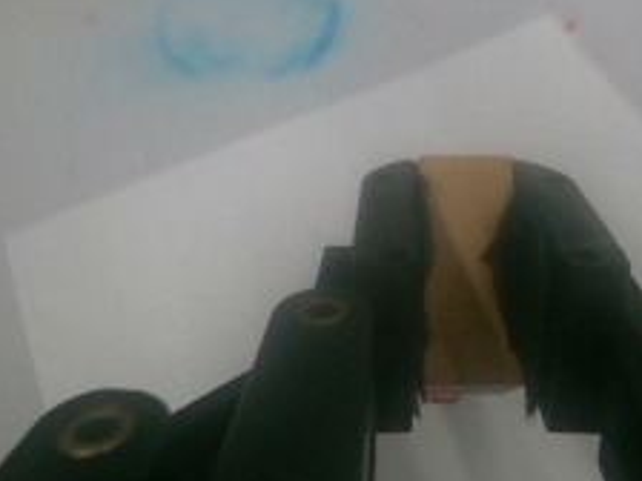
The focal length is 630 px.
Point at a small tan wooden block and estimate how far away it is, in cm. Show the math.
Pixel: (468, 181)
Edges: (466, 157), (473, 392)
Size in the image = √((473 - 466)² + (392 - 157)²) = 235 px
Actual size ≈ 3.5 cm
Distance from the camera = focal length × actual size / size in the image = 630 × 3.5 / 235 = 9.4 cm
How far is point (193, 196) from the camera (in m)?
0.14
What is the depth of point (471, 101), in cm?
15.4
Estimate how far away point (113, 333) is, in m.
0.13
